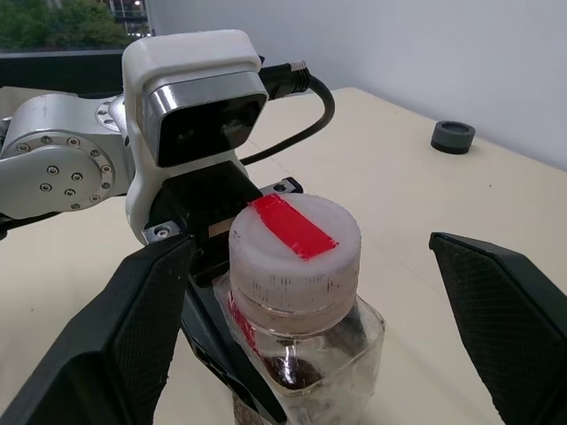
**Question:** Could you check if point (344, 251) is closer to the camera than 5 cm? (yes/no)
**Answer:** no

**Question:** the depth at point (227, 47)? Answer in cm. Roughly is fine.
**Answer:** around 12 cm

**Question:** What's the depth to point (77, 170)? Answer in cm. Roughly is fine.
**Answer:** around 19 cm

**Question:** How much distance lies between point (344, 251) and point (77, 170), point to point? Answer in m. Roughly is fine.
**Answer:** around 0.16 m

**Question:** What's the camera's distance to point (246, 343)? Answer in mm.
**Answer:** around 113 mm

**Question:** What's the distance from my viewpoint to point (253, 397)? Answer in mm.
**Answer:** around 114 mm

